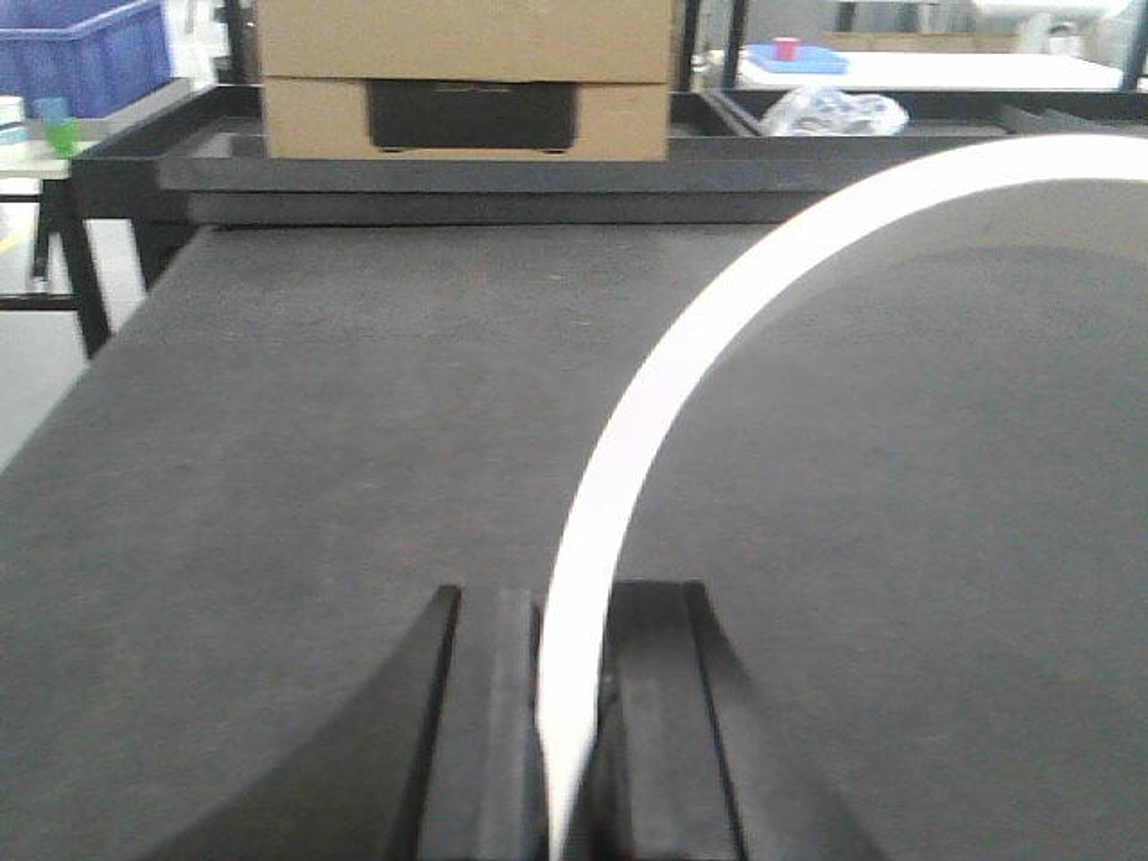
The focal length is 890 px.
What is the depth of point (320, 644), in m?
0.462
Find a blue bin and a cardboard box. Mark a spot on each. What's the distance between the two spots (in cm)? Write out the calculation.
Blue bin: pixel (90, 52), depth ≈ 152.8 cm
Cardboard box: pixel (372, 79), depth ≈ 100.2 cm
Difference in the image plane ≈ 61.9 cm
Depth difference = 152.8 - 100.2 = 52.6 cm
Straight-line distance = √(difference in the image plane² + depth difference²) = √(61.9² + 52.6²) = 81.2 cm
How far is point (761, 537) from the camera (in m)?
0.540
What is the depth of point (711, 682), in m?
0.089
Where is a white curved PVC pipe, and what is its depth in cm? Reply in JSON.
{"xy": [971, 174], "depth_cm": 12.6}
